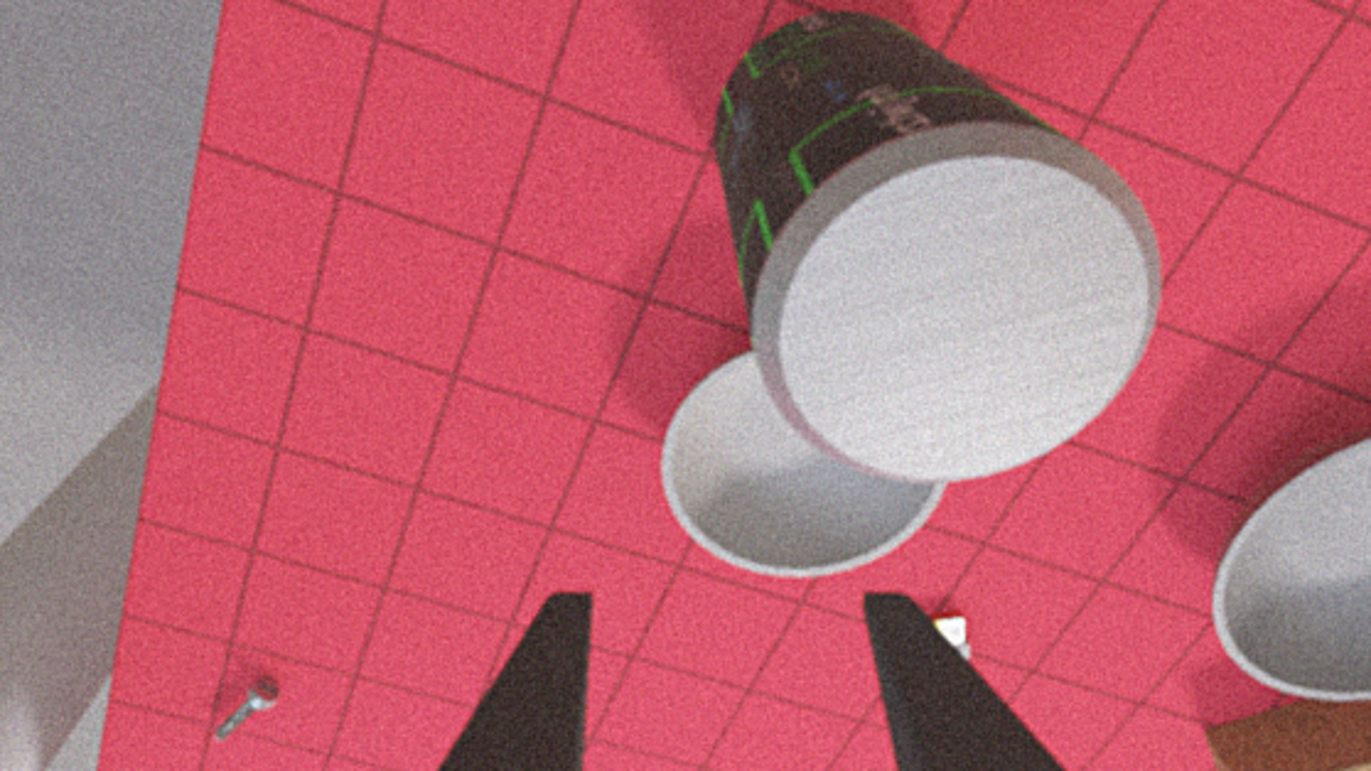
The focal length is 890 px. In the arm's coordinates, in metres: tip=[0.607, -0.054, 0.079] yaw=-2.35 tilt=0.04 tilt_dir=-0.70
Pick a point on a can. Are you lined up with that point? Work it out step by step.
Can: at (925, 254)
Going straight down, the gripper lands at: (690, 210)
Gap right in the picture ≈ 0.032 m
Gap up in the picture ≈ 0.039 m (as if seen from straight overhead; perspective puts the point's pixel below the landing spot)
Picture right, in the arm's axes = (cos(yaw), sin(yaw)) = (cos(-2.35), sin(-2.35)) = (-0.703, -0.711)
Picture up, in the arm's axes = (-sin(yaw), cos(yaw)) = (0.711, -0.703)
Move = gap right × picture right + gap up × picture up = 0.032 × (-0.703, -0.711) + 0.039 × (0.711, -0.703) = (0.005, -0.050) m
Goal = tip + move = (0.607, -0.054) + (0.005, -0.050) = (0.612, -0.104) m
Length of the move = √(0.005² + (-0.050)²) = 0.050 m
Lined up (within 0.02 m)? 0.050 ≥ 0.02, so no
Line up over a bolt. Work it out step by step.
Bolt: at (256, 698)
Going straight down, the gripper lands at: (690, 210)
Gap right in the picture ≈ -0.162 m
Gap up in the picture ≈ -0.193 m
Picture right, in the arm's axes = (cos(yaw), sin(yaw)) = (cos(-2.35), sin(-2.35)) = (-0.703, -0.711)
Picture up, in the arm's axes = (-sin(yaw), cos(yaw)) = (0.711, -0.703)
Move = gap right × picture right + gap up × picture up = -0.162 × (-0.703, -0.711) + (-0.193) × (0.711, -0.703) = (-0.023, 0.251) m
Goal = tip + move = (0.607, -0.054) + (-0.023, 0.251) = (0.584, 0.197) m
Length of the move = √((-0.023)² + 0.251²) = 0.252 m
Lined up before the move (within 0.02 m)? 0.252 ≥ 0.02, so no
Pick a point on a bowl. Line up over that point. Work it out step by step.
Bowl: at (777, 484)
Going straight down, the gripper lands at: (690, 210)
Gap right in the picture ≈ 0.031 m
Gap up in the picture ≈ -0.097 m
Picture right, in the arm's axes = (cos(yaw), sin(yaw)) = (cos(-2.35), sin(-2.35)) = (-0.703, -0.711)
Picture up, in the arm's axes = (-sin(yaw), cos(yaw)) = (0.711, -0.703)
Move = gap right × picture right + gap up × picture up = 0.031 × (-0.703, -0.711) + (-0.097) × (0.711, -0.703) = (-0.091, 0.046) m
Goal = tip + move = (0.607, -0.054) + (-0.091, 0.046) = (0.516, -0.008) m
Length of the move = √((-0.091)² + 0.046²) = 0.102 m
Lined up before the move (within 0.02 m)? 0.102 ≥ 0.02, so no
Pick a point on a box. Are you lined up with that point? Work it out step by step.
Box: at (1318, 767)
Going straight down, the gripper lands at: (690, 210)
Gap right in the picture ≈ 0.233 m
Gap up in the picture ≈ -0.209 m
Picture right, in the arm's axes = (cos(yaw), sin(yaw)) = (cos(-2.35), sin(-2.35)) = (-0.703, -0.711)
Picture up, in the arm's axes = (-sin(yaw), cos(yaw)) = (0.711, -0.703)
Move = gap right × picture right + gap up × picture up = 0.233 × (-0.703, -0.711) + (-0.209) × (0.711, -0.703) = (-0.312, -0.019) m
Goal = tip + move = (0.607, -0.054) + (-0.312, -0.019) = (0.295, -0.073) m
Length of the move = √((-0.312)² + (-0.019)²) = 0.313 m
Lined up (within 0.02 m)? 0.313 ≥ 0.02, so no
